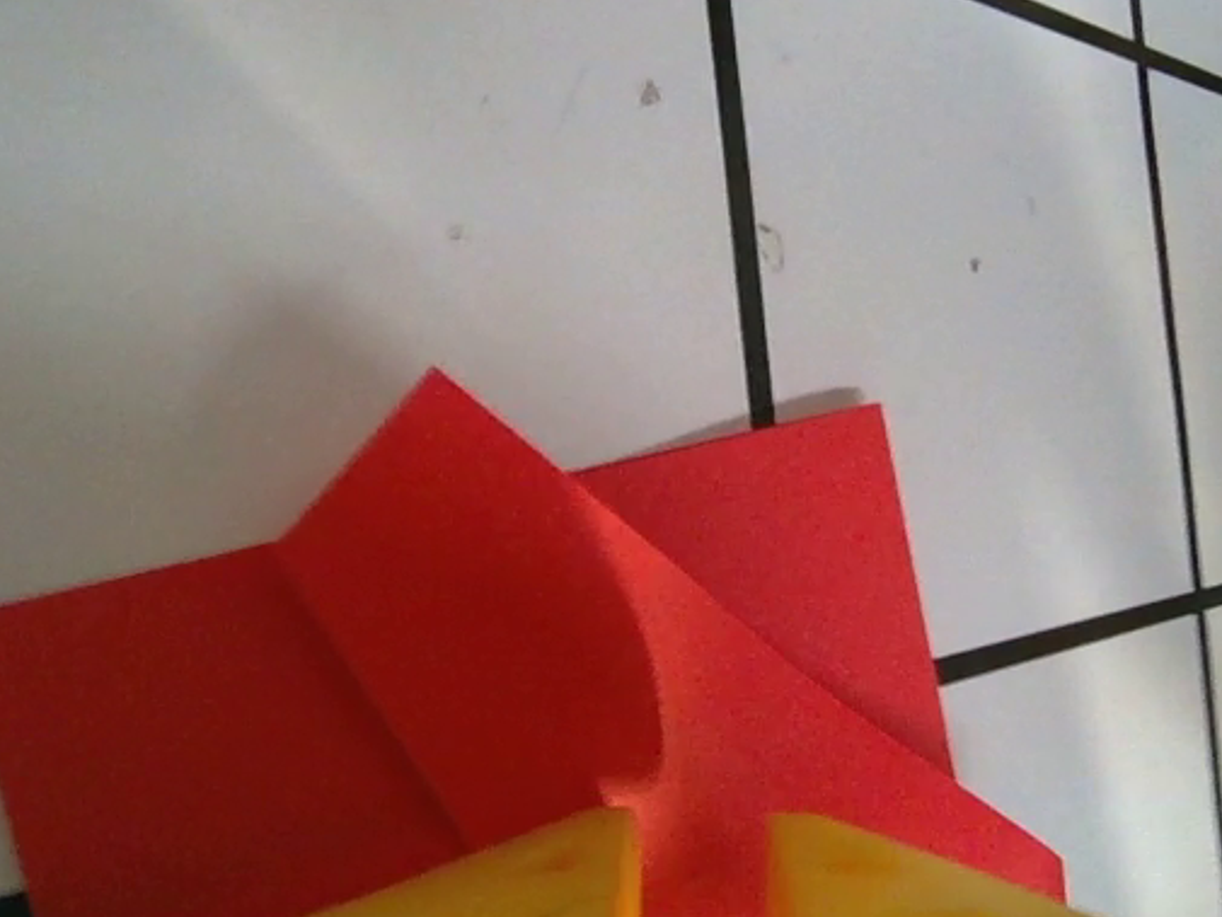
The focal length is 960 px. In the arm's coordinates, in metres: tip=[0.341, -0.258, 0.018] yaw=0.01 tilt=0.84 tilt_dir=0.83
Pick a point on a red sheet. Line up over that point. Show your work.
Red sheet: at (206, 782)
Where the gripper would land: (660, 848)
Gap right in the image ≈ -0.043 m
Gap up in the image ≈ 0.009 m
Image right, in the arm's axes = (cos(yaw), sin(yaw)) = (cos(0.01), sin(0.01)) = (1.000, 0.010)
Image up, in the arm's axes = (-sin(yaw), cos(yaw)) = (-0.010, 1.000)
Move = gap right * image right + gap up * image up = -0.043 * (1.000, 0.010) + 0.009 * (-0.010, 1.000) = (-0.043, 0.009) m
Goal = tip + move = (0.341, -0.258) + (-0.043, 0.009) = (0.298, -0.249) m
Distance to move = sqrt((-0.043)^2 + 0.009^2) = 0.044 m
Already lined up (within 0.02 m)? 0.044 >= 0.02, so no
